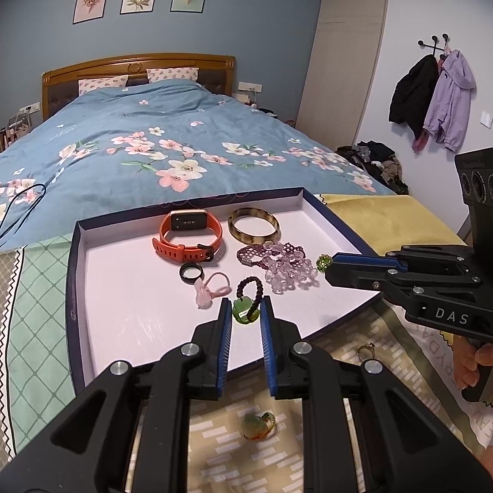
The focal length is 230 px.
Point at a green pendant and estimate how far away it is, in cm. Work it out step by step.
Position in the image: (242, 303)
Edge pixels: (237, 298), (252, 322)
Span in the image = sqrt((252 - 237)^2 + (322 - 298)^2) = 28 px
Physical span: about 1.5 cm
Distance from the camera = focal length * physical span / span in the image = 230 * 1.5 / 28 = 12.3 cm
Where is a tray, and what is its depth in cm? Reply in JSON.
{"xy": [131, 308], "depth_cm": 17.5}
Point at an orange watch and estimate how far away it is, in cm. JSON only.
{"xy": [188, 220], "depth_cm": 24.9}
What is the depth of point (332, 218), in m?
0.286
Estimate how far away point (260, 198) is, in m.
0.300
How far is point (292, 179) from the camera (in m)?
0.599
